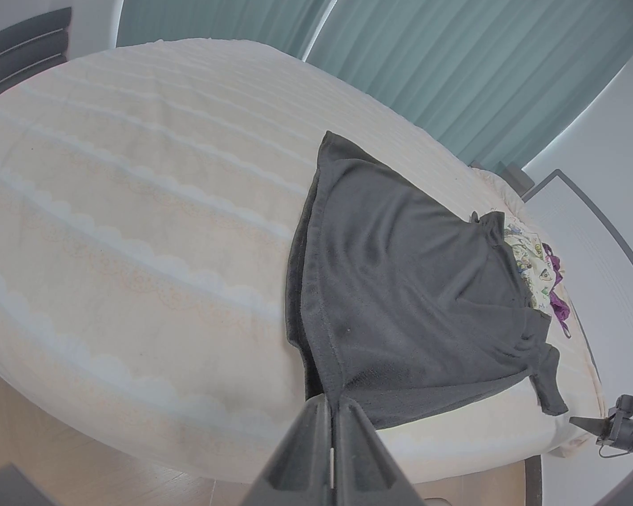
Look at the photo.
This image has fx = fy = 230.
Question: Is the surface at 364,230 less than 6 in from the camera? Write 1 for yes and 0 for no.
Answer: 0

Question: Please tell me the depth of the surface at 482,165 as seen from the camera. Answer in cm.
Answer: ~155.7 cm

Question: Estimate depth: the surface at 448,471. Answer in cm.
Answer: ~13.4 cm

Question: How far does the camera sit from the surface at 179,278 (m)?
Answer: ~0.145 m

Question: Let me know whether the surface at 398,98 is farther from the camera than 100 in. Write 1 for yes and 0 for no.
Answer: 0

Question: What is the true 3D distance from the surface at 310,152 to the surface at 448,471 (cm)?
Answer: ~42.7 cm

